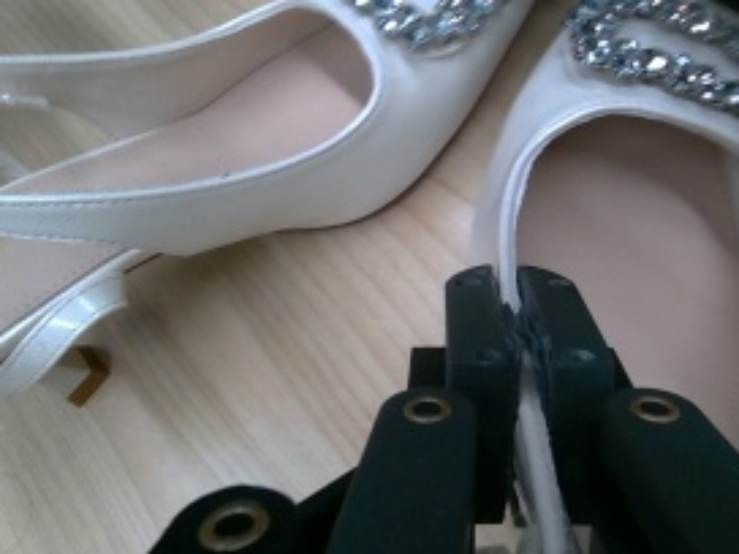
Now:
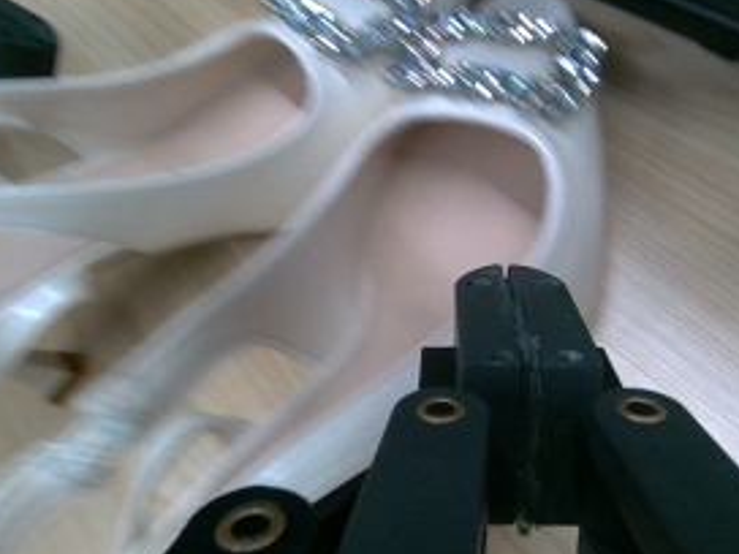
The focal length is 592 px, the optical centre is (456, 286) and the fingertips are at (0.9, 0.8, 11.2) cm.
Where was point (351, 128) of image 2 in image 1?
[412, 121]
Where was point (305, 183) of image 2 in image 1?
[363, 179]
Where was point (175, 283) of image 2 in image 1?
[206, 280]
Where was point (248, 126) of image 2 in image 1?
[294, 111]
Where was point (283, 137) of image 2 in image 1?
[342, 131]
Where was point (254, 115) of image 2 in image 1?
[299, 98]
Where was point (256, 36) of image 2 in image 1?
[299, 8]
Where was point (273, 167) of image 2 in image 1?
[328, 163]
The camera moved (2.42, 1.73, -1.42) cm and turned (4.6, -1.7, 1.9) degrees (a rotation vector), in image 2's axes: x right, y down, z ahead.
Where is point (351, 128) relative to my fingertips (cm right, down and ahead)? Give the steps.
In image 1: (412, 121)
Lens distortion: small
Without the rotation = (412, 121) rotated by (-4.6, 1.7, -1.9) degrees = (426, 173)
Parallax in x = 426 - 351 = 75 px
Pixels from centre = 426 - 456 = -30 px
Depth = (focal length * move right - pixels from centre * move ahead) / parallax = (592 * 2.42 - (-30) * (-1.42)) / 75 = (1432.64 - 42.6) / 75 = 1390.04 / 75 = 18.5 cm
Right of the camera = (x - centre x) * depth / focal length = (351 - 456) * 18.5 / 592 = -3.3 cm
Down from the camera = (y - centre y) * depth / focal length = (128 - 286) * 18.5 / 592 = -4.9 cm
Offset = (right, down, depth) - fingertips = (-3.3, -4.9, 18.5) - (0.9, 0.8, 11.2) = (-4.2, -5.7, 7.3) cm
If I closed now, would that point be between the fingertips? no
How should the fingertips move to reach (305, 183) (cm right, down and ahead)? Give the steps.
In image 1: (363, 179)
Lens distortion: small
Without the rotation = (363, 179) rotated by (-4.6, 1.7, -1.9) degrees = (379, 231)
Parallax in x = 379 - 305 = 74 px
Pixels from centre = 379 - 456 = -77 px
Depth = (focal length * move right - pixels from centre * move ahead) / parallax = (592 * 2.42 - (-77) * (-1.42)) / 74 = (1432.64 - 109.34) / 74 = 1323.3 / 74 = 17.9 cm
Right of the camera = (x - centre x) * depth / focal length = (305 - 456) * 17.9 / 592 = -4.6 cm
Down from the camera = (y - centre y) * depth / focal length = (183 - 286) * 17.9 / 592 = -3.1 cm
Offset = (right, down, depth) - fingertips = (-4.6, -3.1, 17.9) - (0.9, 0.8, 11.2) = (-5.5, -3.9, 6.7) cm
If I closed now, would that point be between the fingertips? no
